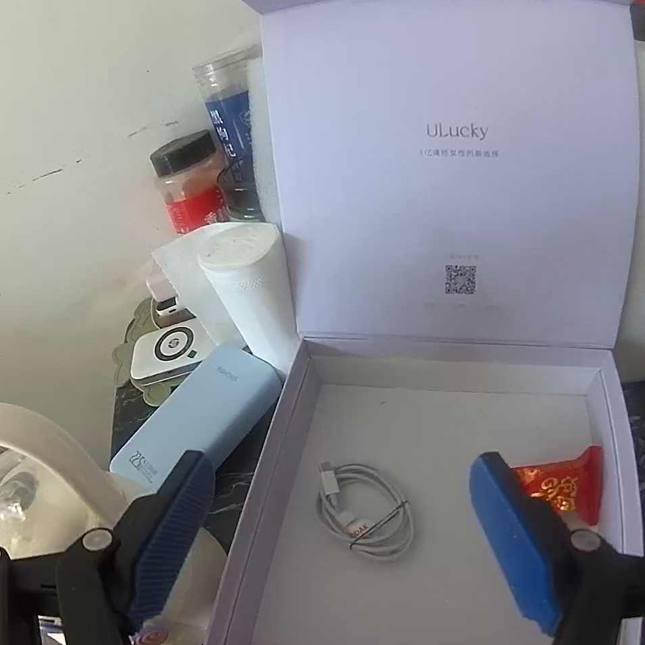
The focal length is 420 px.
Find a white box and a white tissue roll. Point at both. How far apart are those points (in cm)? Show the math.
White box: at (404, 51), depth ~ 18.9 cm
White tissue roll: at (242, 260), depth ~ 25.0 cm
Gap across the image ~ 14.6 cm
Depth gap = 25.0 - 18.9 = 6.1 cm
Distance = sqrt(gap across the image**2 + depth gap**2) = sqrt(14.6**2 + 6.1**2) = 15.8 cm
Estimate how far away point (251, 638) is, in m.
0.206
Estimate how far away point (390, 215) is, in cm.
23.8
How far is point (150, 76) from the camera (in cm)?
29.3
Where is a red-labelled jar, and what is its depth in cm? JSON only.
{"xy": [189, 165], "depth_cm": 31.4}
